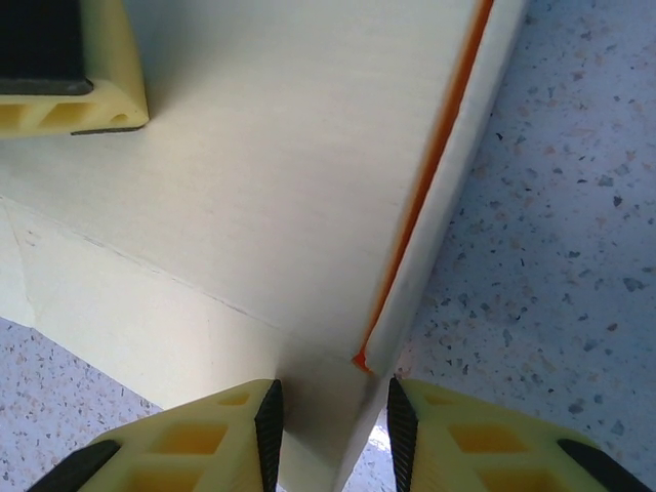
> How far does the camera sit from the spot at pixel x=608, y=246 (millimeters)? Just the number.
101
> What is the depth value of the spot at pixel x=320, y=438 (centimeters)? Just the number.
9.4
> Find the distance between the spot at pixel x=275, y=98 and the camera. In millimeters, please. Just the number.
96
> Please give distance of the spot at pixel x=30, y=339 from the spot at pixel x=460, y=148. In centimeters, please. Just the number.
20.0
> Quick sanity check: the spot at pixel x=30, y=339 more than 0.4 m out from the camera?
nope
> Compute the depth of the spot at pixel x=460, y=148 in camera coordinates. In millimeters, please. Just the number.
83
